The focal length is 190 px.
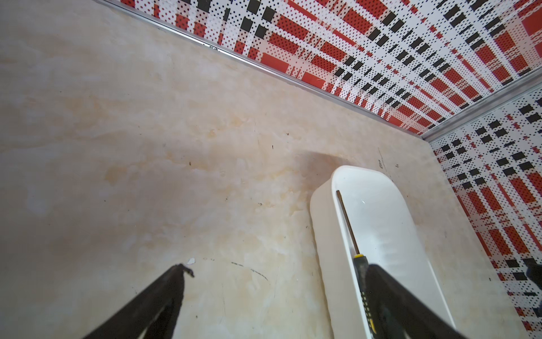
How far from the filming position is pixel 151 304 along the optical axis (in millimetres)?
71

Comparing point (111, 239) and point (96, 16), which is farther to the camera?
point (96, 16)

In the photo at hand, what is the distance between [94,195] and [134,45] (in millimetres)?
222

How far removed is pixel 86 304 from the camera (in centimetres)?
14.6

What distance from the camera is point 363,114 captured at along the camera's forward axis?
55.1 centimetres

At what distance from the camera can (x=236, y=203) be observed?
9.51 inches

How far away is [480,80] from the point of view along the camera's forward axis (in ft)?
1.76

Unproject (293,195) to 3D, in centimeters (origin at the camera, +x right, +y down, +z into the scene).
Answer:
(3.3, 4.1, 29.0)

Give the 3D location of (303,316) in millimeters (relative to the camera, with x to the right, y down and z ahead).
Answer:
(36, 161, 218)

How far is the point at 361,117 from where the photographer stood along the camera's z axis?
1.769ft

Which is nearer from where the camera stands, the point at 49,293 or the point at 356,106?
the point at 49,293

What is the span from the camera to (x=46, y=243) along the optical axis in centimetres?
15.1

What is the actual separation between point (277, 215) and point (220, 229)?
3.18 inches

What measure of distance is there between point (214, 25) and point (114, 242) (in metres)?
0.36

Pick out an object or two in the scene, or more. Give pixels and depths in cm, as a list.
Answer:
- bin (319, 223): 25.9 cm
- screwdriver (349, 223): 30.8 cm

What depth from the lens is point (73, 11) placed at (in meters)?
0.26

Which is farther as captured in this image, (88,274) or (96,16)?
(96,16)

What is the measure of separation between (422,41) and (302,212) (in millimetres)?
465
